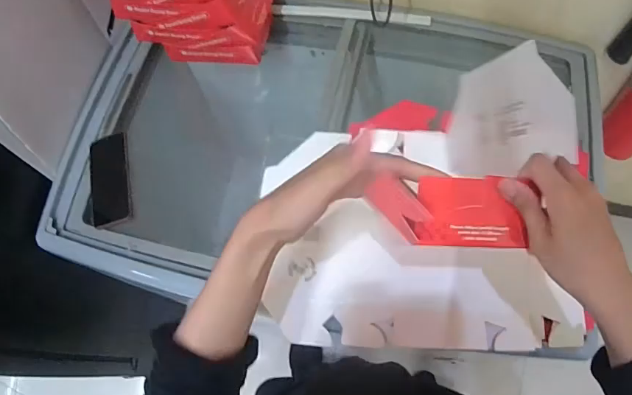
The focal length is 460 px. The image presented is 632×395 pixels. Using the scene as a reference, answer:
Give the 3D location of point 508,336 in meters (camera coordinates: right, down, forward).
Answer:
(0.221, 0.164, 0.481)

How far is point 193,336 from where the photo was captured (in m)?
0.347

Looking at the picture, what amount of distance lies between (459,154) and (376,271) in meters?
0.177

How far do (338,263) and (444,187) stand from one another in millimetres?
235

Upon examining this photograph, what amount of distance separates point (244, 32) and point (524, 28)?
1.627 ft

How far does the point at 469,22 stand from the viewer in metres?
0.745

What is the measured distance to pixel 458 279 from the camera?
52.5 cm

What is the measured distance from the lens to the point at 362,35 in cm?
76.7

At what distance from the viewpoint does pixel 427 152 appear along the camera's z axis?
1.927ft

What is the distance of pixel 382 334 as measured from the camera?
0.502m

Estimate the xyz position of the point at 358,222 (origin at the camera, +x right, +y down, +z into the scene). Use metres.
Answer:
(0.053, 0.031, 0.565)

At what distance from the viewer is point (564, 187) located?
0.304 m

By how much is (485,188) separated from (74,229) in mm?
648

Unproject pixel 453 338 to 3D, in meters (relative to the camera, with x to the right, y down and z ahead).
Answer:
(0.151, 0.160, 0.479)

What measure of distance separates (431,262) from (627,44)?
1.753ft

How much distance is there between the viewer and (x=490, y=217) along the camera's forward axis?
0.345 metres

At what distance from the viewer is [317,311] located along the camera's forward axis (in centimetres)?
52.8
